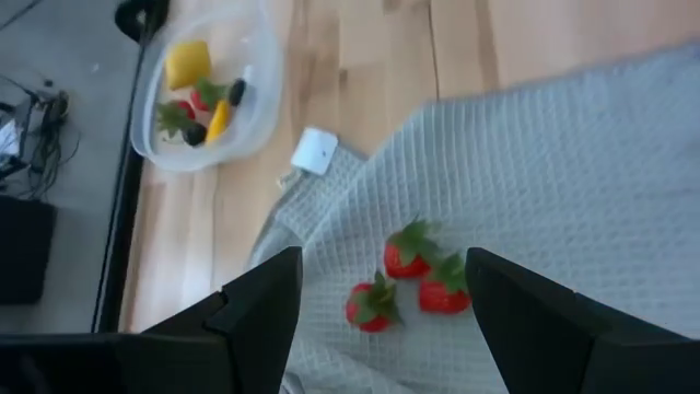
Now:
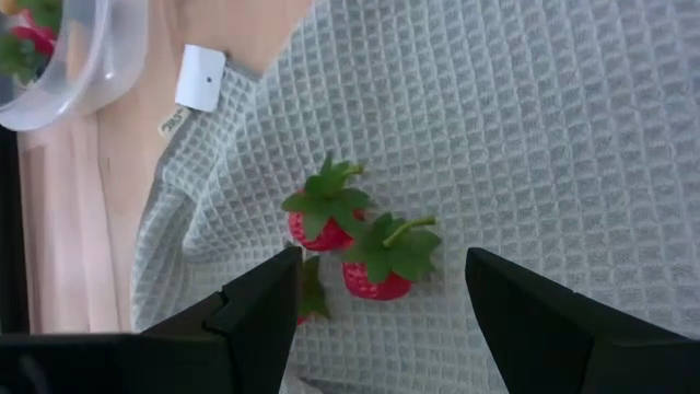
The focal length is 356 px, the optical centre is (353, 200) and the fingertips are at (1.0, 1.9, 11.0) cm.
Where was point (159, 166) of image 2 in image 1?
[274, 209]
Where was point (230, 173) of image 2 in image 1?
[340, 218]
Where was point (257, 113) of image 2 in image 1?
[366, 181]
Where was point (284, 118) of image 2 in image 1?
[384, 187]
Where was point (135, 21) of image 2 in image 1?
[269, 106]
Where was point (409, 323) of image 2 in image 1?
[462, 336]
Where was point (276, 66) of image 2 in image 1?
[382, 152]
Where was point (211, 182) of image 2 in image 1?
[325, 222]
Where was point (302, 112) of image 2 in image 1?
[397, 184]
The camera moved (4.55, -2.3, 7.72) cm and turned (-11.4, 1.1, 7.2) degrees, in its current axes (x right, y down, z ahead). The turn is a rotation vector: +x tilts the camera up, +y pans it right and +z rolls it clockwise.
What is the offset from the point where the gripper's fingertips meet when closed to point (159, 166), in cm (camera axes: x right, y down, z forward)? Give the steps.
Match in image 1: (274, 209)
Lens distortion: small
Corrected for the turn = (274, 209) rotated by (11.4, -1.1, -7.2) degrees = (263, 148)
Disparity in x = 263 - 159 = 104 px
Pixels from centre = 263 - 353 = -90 px
Depth = (focal length * move right - pixels from centre * move ahead) / disparity = (356 * 4.55 - (-90) * 7.72) / 104 = (1619.8 - (-694.8)) / 104 = 2314.6 / 104 = 22.3 cm
Right of the camera: about -12.3 cm
Down from the camera: about -2.1 cm
From the fingertips = (right, down, depth) - fingertips = (-12.3, -2.1, 22.3) - (1.0, 1.9, 11.0) = (-13.3, -4.0, 11.3) cm
Is that point where the fingertips would close? no
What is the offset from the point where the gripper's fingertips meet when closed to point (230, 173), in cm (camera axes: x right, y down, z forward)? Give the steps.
Match in image 1: (340, 218)
Lens distortion: small
Corrected for the turn = (340, 218) rotated by (11.4, -1.1, -7.2) degrees = (331, 149)
Disparity in x = 331 - 230 = 101 px
Pixels from centre = 331 - 353 = -22 px
Depth = (focal length * move right - pixels from centre * move ahead) / disparity = (356 * 4.55 - (-22) * 7.72) / 101 = (1619.8 - (-169.84)) / 101 = 1789.64 / 101 = 17.7 cm
Right of the camera = (x - centre x) * depth / focal length = (230 - 353) * 17.7 / 356 = -6.1 cm
Down from the camera = (y - centre y) * depth / focal length = (173 - 200) * 17.7 / 356 = -1.3 cm
From the fingertips = (right, down, depth) - fingertips = (-6.1, -1.3, 17.7) - (1.0, 1.9, 11.0) = (-7.1, -3.2, 6.7) cm
Is that point where the fingertips would close? no
